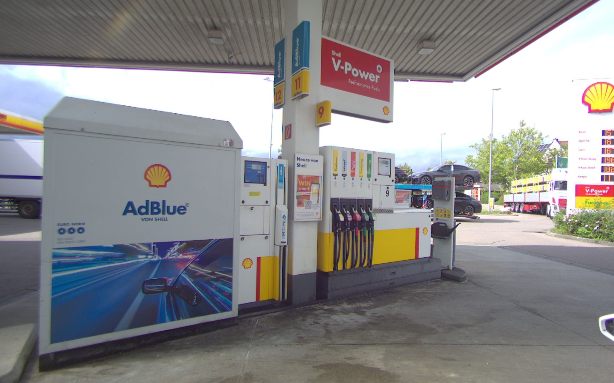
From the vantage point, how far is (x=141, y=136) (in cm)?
305

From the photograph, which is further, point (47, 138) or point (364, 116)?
point (364, 116)

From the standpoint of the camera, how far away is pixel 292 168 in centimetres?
415

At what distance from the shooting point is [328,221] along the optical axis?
4.43m

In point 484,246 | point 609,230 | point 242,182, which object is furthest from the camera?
point 609,230

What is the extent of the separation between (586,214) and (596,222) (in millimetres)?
469

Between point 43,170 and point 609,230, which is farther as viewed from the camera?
point 609,230

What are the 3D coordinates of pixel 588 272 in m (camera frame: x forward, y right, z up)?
(6.77, 6.02, -1.62)

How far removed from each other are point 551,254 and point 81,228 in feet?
34.8

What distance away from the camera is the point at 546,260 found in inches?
318

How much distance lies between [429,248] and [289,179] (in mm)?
3209

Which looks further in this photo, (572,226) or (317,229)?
(572,226)

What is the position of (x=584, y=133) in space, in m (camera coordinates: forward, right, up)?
(14.78, 12.89, 2.73)

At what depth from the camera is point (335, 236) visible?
448cm

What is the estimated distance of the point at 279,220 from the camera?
12.9ft

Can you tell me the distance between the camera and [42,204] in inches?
104

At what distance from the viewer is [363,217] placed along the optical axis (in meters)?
4.67

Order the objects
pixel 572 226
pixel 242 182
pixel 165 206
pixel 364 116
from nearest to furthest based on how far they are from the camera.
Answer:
1. pixel 165 206
2. pixel 242 182
3. pixel 364 116
4. pixel 572 226

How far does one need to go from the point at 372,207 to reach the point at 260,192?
192 centimetres

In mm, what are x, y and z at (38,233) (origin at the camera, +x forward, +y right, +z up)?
(2630, -2265, -321)

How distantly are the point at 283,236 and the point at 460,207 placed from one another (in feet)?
64.3

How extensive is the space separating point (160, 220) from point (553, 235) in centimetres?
1589

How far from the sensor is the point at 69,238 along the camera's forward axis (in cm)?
273
